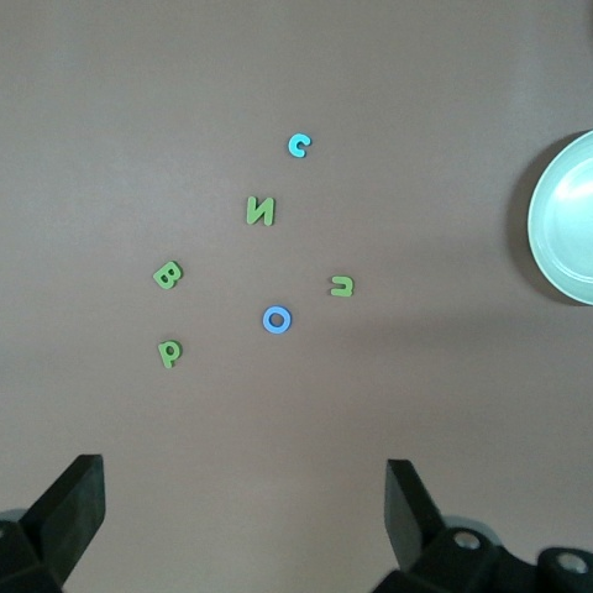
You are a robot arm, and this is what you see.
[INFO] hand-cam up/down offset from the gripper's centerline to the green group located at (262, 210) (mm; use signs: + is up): 133
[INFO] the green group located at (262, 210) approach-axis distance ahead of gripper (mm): 400
